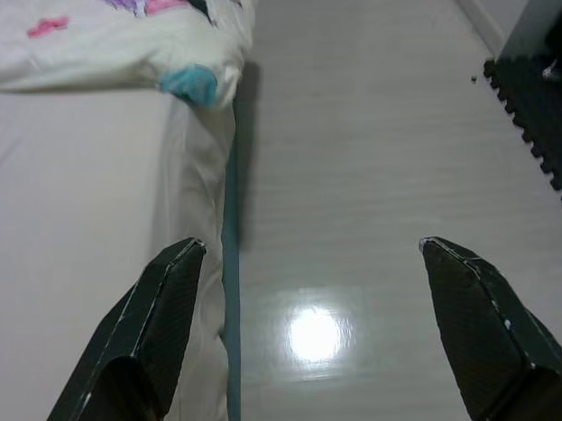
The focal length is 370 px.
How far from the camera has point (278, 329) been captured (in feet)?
2.756

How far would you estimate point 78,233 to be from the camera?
45.3 cm

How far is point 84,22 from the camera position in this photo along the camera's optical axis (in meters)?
0.623

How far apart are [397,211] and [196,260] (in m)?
0.928

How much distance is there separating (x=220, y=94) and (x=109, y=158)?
0.634 feet

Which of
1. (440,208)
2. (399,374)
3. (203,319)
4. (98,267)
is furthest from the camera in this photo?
(440,208)

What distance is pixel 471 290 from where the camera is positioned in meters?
0.084

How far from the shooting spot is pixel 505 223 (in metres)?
0.928

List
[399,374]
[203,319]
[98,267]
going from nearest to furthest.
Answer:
[98,267]
[203,319]
[399,374]

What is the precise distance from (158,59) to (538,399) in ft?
1.922

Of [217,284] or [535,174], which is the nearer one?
[217,284]

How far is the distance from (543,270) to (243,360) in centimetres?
71.3

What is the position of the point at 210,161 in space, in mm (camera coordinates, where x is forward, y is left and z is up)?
(636, 118, 82)

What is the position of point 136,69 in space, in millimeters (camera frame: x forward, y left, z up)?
(548, 209, 205)

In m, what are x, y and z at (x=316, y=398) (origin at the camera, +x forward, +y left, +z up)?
(0.771, -0.074, -0.391)

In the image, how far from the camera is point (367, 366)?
0.788m

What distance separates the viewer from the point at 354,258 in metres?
0.912

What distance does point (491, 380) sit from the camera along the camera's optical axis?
0.074 meters

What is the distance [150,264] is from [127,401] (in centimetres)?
3.0

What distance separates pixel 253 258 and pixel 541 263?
0.679 metres

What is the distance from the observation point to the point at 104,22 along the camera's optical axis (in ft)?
2.024

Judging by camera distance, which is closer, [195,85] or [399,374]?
[195,85]

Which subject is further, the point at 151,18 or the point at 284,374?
the point at 284,374
